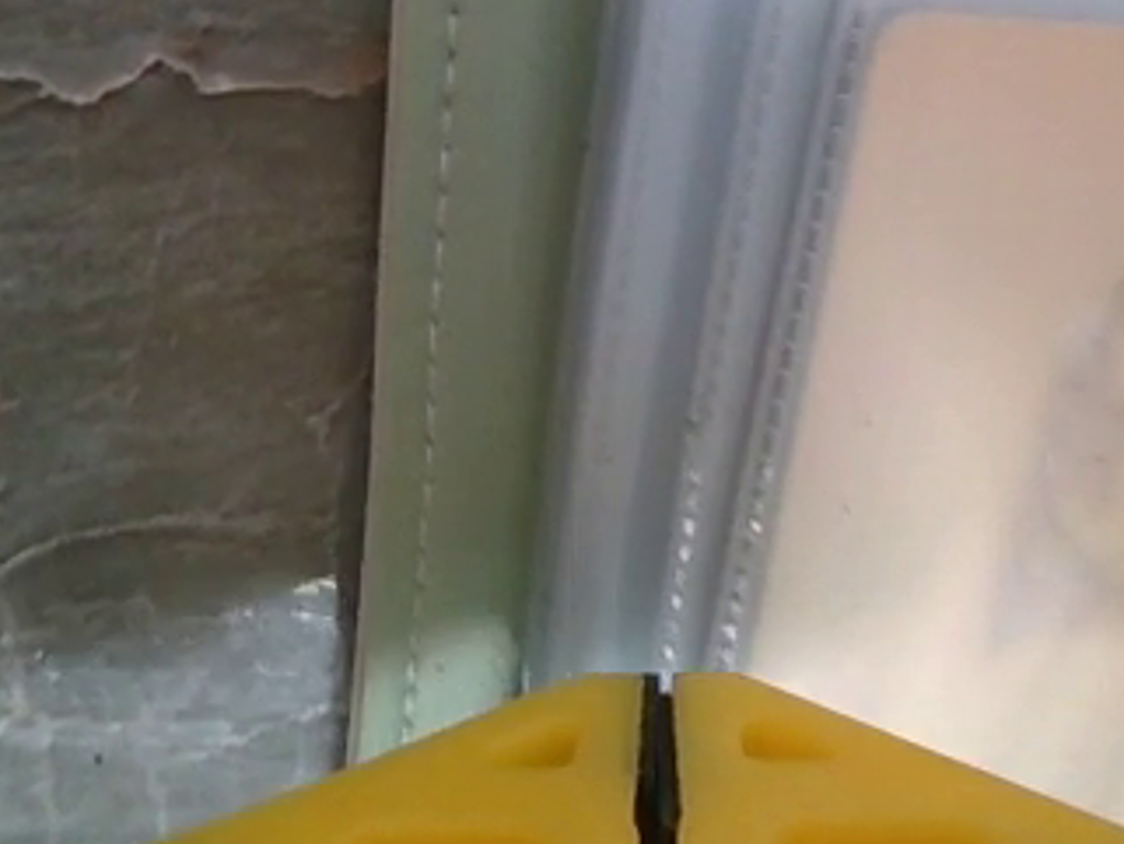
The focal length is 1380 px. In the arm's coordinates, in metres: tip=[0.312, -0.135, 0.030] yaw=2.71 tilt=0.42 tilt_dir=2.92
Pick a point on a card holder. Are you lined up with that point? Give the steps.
Card holder: at (453, 260)
Where the gripper would land: (585, 624)
Gap right in the image ≈ -0.007 m
Gap up in the image ≈ 0.030 m
Image right, in the arm's axes = (cos(yaw), sin(yaw)) = (cos(2.71), sin(2.71)) = (-0.908, 0.418)
Image up, in the arm's axes = (-sin(yaw), cos(yaw)) = (-0.418, -0.908)
Move = gap right × image right + gap up × image up = -0.007 × (-0.908, 0.418) + 0.030 × (-0.418, -0.908) = (-0.006, -0.030) m
Target = tip + move = (0.312, -0.135) + (-0.006, -0.030) = (0.306, -0.165) m
Distance to move = √((-0.006)² + (-0.030)²) = 0.031 m
Lined up (within 0.02 m)? 0.031 ≥ 0.02, so no
